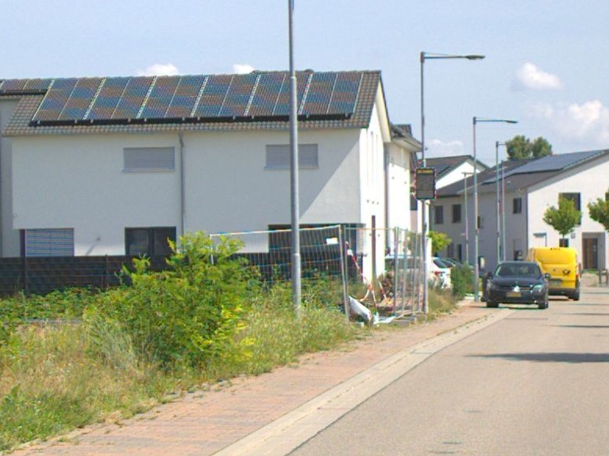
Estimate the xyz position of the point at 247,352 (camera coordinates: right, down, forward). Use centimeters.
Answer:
(-65, 140, 3063)

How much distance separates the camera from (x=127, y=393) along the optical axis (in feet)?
82.6

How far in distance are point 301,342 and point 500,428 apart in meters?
11.2

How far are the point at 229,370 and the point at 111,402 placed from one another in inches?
232

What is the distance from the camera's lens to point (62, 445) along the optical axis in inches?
822

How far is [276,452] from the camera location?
66.3 ft

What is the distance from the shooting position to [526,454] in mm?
20414

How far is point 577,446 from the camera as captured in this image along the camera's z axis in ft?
69.8

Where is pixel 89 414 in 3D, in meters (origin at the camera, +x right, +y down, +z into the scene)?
(-1.81, 1.55, 22.75)

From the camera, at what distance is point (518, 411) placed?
83.7 ft

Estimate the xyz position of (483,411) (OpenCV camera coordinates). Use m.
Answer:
(1.67, 1.70, 25.49)

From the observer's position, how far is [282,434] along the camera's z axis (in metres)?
22.0

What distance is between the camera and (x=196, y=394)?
27.2 m

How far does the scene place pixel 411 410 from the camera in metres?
25.4

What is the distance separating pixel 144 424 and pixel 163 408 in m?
1.71

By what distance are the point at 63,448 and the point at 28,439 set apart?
393mm
